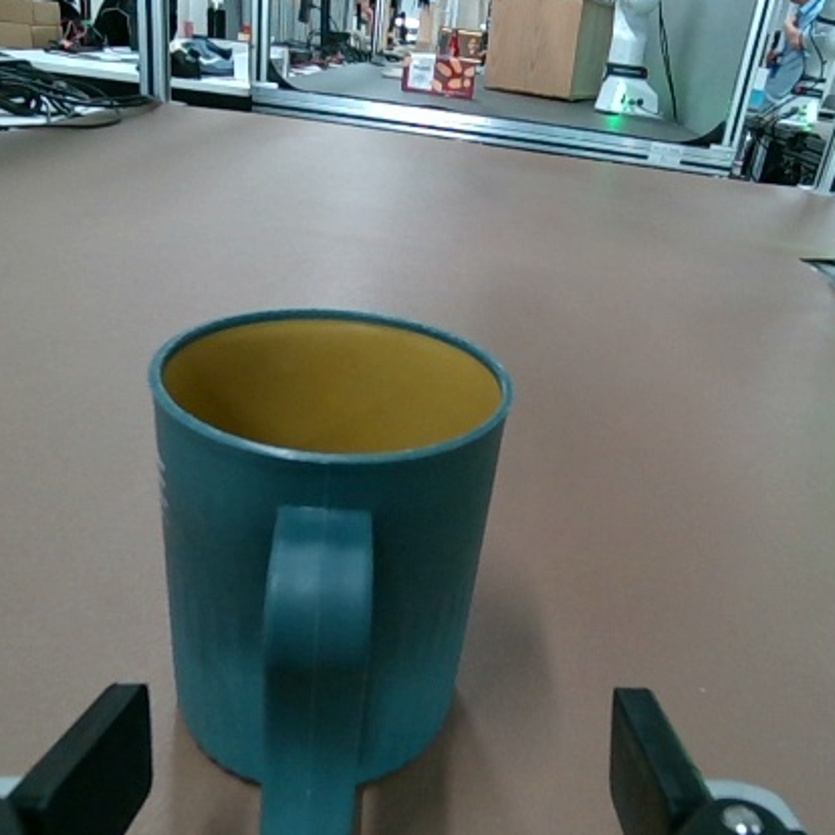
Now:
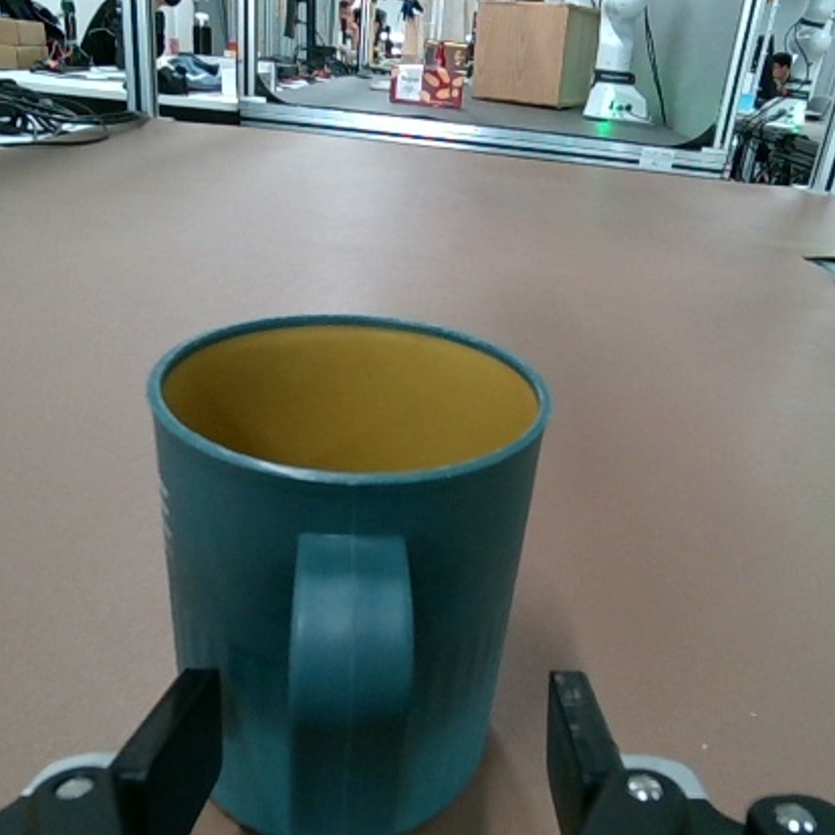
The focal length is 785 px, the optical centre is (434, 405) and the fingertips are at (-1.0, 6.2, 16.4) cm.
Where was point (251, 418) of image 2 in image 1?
[241, 402]
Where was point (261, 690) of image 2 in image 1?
[241, 645]
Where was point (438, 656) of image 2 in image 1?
[404, 621]
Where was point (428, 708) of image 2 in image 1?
[394, 670]
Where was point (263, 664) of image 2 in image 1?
[243, 621]
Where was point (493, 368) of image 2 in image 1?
[465, 362]
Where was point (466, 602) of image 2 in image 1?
[431, 570]
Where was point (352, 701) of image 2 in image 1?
[316, 656]
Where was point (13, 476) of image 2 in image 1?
[23, 451]
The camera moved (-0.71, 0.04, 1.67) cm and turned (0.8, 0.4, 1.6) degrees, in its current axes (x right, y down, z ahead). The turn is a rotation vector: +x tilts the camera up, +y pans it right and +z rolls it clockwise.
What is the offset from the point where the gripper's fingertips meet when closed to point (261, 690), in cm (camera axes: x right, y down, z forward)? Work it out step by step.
In image 1: (241, 645)
Lens distortion: small
Without the rotation = (241, 645) rotated by (-0.8, -0.4, -1.6) degrees = (241, 663)
Parallax in y = 663 - 690 = -27 px
Pixels from centre = 663 - 405 = 258 px
Depth = (focal length * move down - pixels from centre * move ahead) / parallax = (785 * 0.04 - 258 * 1.67) / (-27) = (31.4 - 430.86) / (-27) = -399.46 / (-27) = 14.8 cm
Right of the camera = (x - centre x) * depth / focal length = (261 - 434) * 14.8 / 785 = -3.3 cm
Down from the camera = (y - centre y) * depth / focal length = (690 - 405) * 14.8 / 785 = 5.4 cm
Offset = (right, down, depth) - fingertips = (-3.3, 5.4, 14.8) - (-1.0, 6.2, 16.4) = (-2.3, -0.8, -1.6) cm
Between the fingers? maybe
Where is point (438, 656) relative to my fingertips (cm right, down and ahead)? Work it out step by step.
In image 1: (404, 621)
Lens distortion: small
Without the rotation = (404, 621) rotated by (-0.8, -0.4, -1.6) degrees = (405, 634)
Parallax in x = 405 - 438 = -33 px
Pixels from centre = 405 - 434 = -29 px
Depth = (focal length * move right - pixels from centre * move ahead) / parallax = (785 * (-0.71) - (-29) * 1.67) / (-33) = (-557.35 - (-48.43)) / (-33) = -508.92 / (-33) = 15.4 cm
Right of the camera = (x - centre x) * depth / focal length = (438 - 434) * 15.4 / 785 = 0.1 cm
Down from the camera = (y - centre y) * depth / focal length = (656 - 405) * 15.4 / 785 = 4.9 cm
Offset = (right, down, depth) - fingertips = (0.1, 4.9, 15.4) - (-1.0, 6.2, 16.4) = (1.1, -1.3, -1.0) cm
Between the fingers? maybe
